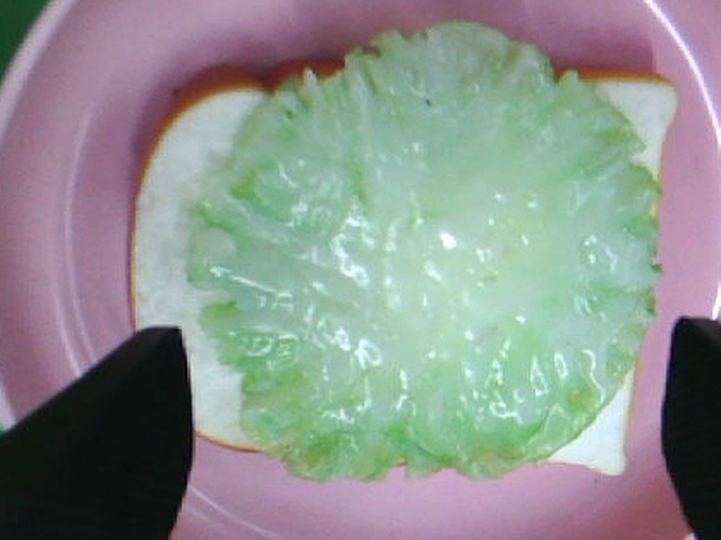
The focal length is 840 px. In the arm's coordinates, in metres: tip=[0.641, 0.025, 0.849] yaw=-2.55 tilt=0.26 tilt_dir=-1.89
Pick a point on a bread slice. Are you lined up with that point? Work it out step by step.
Bread slice: at (198, 136)
Spot straight below the gripper: (348, 221)
Offset right in the picture ~ -0.034 m
Offset up in the picture ~ 0.021 m
Picture right, in the arm's axes = (cos(yaw), sin(yaw)) = (cos(-2.55), sin(-2.55)) = (-0.830, -0.558)
Picture up, in the arm's axes = (-sin(yaw), cos(yaw)) = (0.558, -0.830)
Move = offset right * picture right + offset up * picture up = -0.034 * (-0.830, -0.558) + 0.021 * (0.558, -0.830) = (0.040, 0.002) m
New position = tip + move = (0.641, 0.025) + (0.040, 0.002) = (0.681, 0.027) m
Distance to move = sqrt(0.040**2 + 0.002**2) = 0.040 m
Lined up (within 0.02 m)? 0.040 >= 0.02, so no
